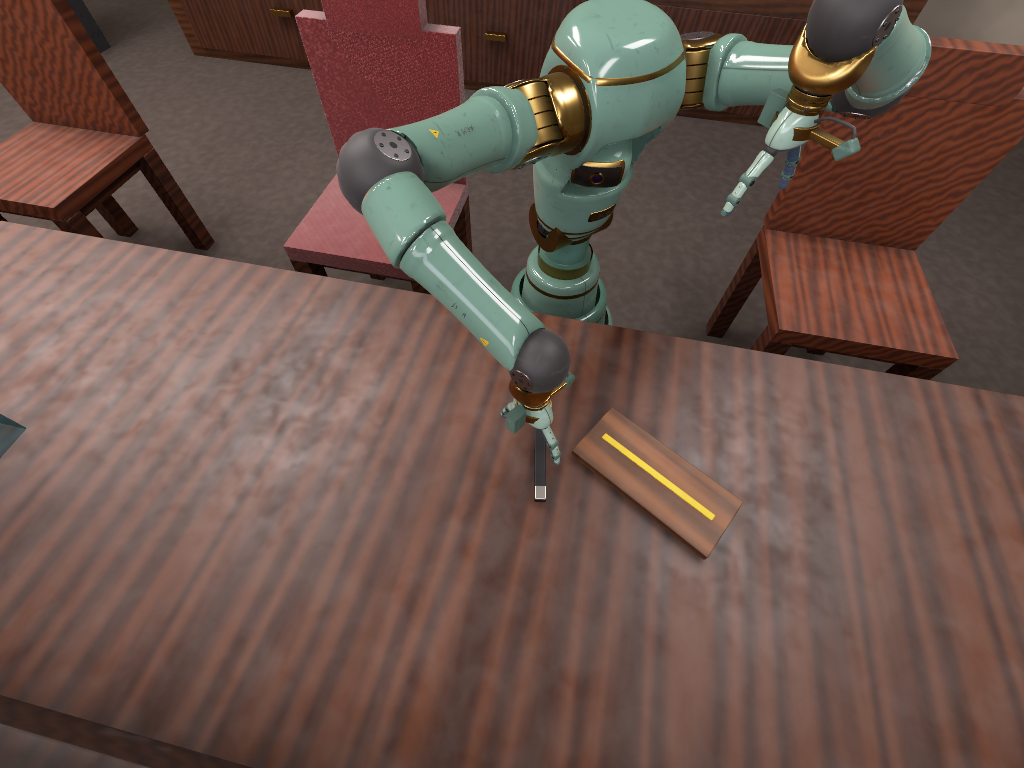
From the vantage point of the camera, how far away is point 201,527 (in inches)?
23.53

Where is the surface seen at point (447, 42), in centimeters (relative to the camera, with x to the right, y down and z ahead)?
(-16.7, -88.3, 117.6)

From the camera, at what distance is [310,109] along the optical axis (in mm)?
2693

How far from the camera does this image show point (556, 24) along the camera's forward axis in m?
2.478

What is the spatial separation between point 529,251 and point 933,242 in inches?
75.17

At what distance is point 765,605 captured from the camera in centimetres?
56.0

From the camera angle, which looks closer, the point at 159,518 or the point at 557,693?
the point at 557,693

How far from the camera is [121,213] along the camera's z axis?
1.985 m

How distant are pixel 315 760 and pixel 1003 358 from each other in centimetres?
252.6

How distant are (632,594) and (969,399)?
657 millimetres

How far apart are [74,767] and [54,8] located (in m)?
1.935

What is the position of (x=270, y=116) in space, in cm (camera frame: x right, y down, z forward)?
(-140.2, -155.3, 264.0)

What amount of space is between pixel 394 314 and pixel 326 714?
0.576 meters

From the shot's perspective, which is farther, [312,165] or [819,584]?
[312,165]

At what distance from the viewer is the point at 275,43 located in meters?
2.862

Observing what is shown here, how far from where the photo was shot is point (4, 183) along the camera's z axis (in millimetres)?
1463

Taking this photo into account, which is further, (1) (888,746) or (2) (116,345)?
(2) (116,345)

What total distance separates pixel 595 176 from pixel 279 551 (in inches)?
27.88

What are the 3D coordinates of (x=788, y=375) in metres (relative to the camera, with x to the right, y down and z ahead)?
(0.458, -0.014, 0.753)

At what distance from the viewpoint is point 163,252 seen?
0.883m

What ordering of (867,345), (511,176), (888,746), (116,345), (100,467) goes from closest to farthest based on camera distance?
(888,746) → (100,467) → (116,345) → (867,345) → (511,176)

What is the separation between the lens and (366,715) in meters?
0.492

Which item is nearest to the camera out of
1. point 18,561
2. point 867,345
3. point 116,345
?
point 18,561
